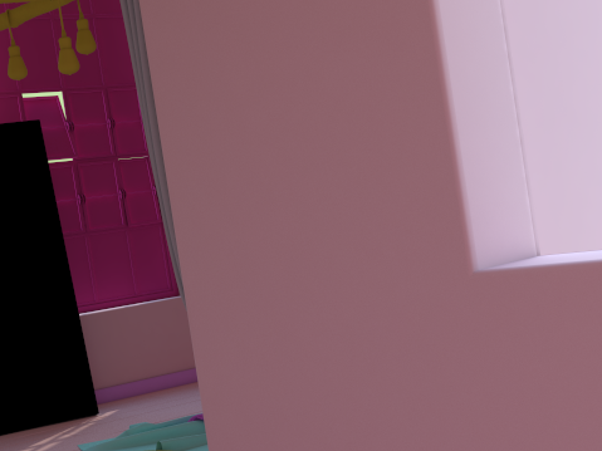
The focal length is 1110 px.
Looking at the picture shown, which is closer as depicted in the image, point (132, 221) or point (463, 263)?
point (463, 263)

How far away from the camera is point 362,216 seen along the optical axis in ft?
10.1

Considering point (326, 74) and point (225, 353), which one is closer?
point (326, 74)

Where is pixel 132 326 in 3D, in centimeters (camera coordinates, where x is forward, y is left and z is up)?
(875, 133, -80)

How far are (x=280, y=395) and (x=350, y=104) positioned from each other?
981 mm

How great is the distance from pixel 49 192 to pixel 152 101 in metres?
4.36

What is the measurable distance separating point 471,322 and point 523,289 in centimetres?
20

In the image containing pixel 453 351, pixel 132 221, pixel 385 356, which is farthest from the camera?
pixel 132 221

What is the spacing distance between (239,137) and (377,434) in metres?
1.02

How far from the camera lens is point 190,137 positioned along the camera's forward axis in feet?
12.2

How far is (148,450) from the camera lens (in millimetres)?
5988

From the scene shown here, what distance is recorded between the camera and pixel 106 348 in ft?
28.2

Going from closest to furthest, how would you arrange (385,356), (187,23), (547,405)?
(547,405)
(385,356)
(187,23)

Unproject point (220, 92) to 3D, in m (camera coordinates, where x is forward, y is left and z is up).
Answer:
(3.55, 0.26, 0.42)

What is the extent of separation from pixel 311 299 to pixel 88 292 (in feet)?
18.9

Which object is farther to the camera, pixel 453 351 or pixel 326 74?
pixel 326 74

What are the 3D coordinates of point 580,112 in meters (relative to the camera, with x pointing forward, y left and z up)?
(3.16, -0.77, 0.31)

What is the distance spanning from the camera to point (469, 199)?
2.77 metres

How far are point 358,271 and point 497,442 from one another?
2.05 feet

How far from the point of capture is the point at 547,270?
8.43 ft

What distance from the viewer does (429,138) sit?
2.82 meters

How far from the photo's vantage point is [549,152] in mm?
3070

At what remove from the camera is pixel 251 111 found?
3.43 metres
